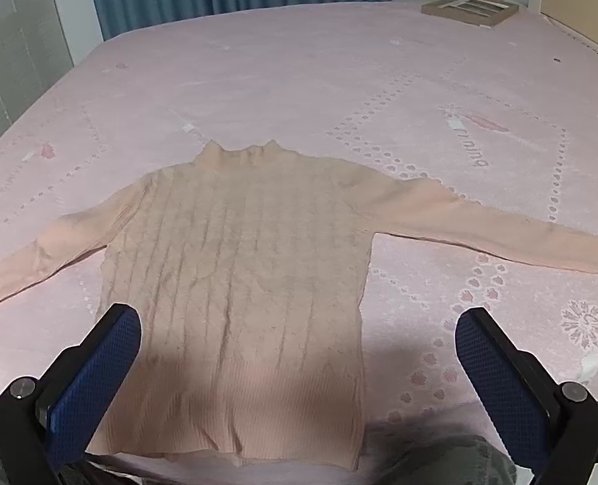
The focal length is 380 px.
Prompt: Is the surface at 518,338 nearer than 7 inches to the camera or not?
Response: No.

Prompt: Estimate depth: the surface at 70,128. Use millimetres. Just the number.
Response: 840

